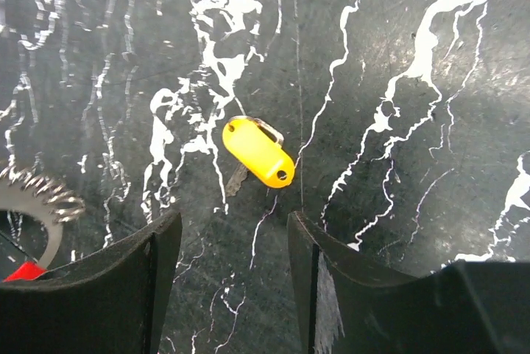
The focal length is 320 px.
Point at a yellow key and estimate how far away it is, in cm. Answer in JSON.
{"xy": [258, 153], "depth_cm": 17.9}
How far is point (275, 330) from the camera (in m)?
0.210
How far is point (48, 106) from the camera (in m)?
0.260
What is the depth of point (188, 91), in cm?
19.9
